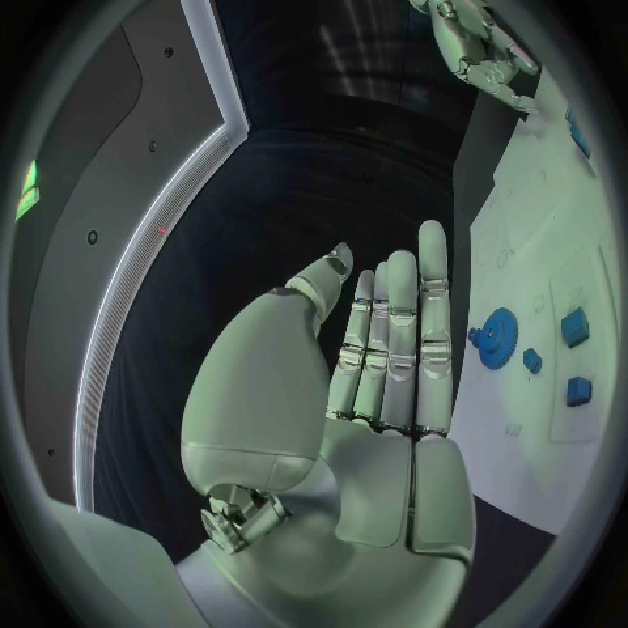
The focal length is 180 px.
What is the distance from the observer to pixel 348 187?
73.9cm

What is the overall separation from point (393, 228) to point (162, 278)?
1.304 meters

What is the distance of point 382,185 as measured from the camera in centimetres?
70.9

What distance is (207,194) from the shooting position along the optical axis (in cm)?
100.8

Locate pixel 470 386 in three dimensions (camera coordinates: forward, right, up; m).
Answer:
(0.180, 0.213, -0.080)

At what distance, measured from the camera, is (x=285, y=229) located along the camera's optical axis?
29.00 inches

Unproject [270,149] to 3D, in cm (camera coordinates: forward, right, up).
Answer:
(99.3, -31.3, 90.2)

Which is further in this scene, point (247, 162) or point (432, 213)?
point (247, 162)

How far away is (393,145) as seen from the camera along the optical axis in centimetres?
79.3

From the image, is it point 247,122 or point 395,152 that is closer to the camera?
point 395,152

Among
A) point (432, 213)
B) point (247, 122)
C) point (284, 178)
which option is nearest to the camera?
point (432, 213)

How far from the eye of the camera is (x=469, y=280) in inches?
9.95

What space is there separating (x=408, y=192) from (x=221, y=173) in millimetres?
1255

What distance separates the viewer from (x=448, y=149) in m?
0.664

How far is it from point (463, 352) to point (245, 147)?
163.3 cm

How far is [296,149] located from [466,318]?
1.141 m

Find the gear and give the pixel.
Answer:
(495,338)

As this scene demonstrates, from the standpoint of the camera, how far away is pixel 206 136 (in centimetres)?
97.4
